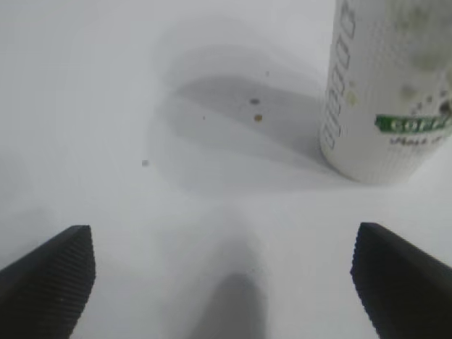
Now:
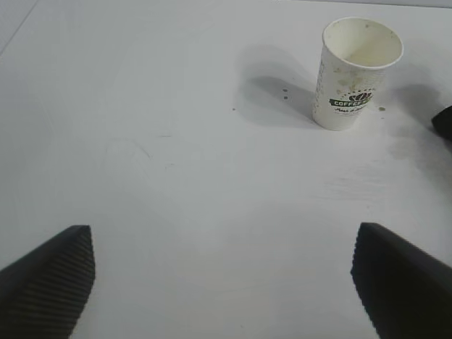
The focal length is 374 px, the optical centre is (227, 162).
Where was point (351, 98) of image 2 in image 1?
[447, 107]
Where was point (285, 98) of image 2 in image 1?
[258, 118]
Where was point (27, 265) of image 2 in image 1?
on the gripper
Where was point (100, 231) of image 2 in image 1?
out of view
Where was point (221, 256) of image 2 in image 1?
out of view
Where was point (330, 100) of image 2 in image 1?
[379, 118]
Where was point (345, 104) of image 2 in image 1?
[425, 126]
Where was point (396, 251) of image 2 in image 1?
on the gripper
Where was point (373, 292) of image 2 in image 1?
on the gripper
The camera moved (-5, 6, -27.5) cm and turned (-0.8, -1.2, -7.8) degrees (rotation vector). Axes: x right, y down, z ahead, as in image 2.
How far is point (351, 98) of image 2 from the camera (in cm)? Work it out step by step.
Match in image 1: (447, 107)
Lens distortion: small
With the camera's turn undone = (447, 107) rotated by (0.8, 1.2, 7.8) degrees = (464, 132)
Disparity in x = 464 - 351 = 113 px
Pixels from centre = 464 - 227 = 237 px
Depth = (focal length × move right - pixels from centre × move ahead) / disparity = (374 × (-5) - 237 × (-27.5)) / 113 = (-1870 - (-6517.5)) / 113 = 4647.5 / 113 = 41.1 cm
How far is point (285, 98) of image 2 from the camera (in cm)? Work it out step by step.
Match in image 1: (258, 118)
Lens distortion: small
With the camera's turn undone = (258, 118) rotated by (0.8, 1.2, 7.8) degrees = (272, 118)
Disparity in y = 118 - 98 = 20 px
Pixels from centre = 118 - 162 = -44 px
Depth = (focal length × move down - pixels from centre × move ahead) / disparity = (374 × 6 - (-44) × (-27.5)) / 20 = (2244 - 1210) / 20 = 1034 / 20 = 51.7 cm
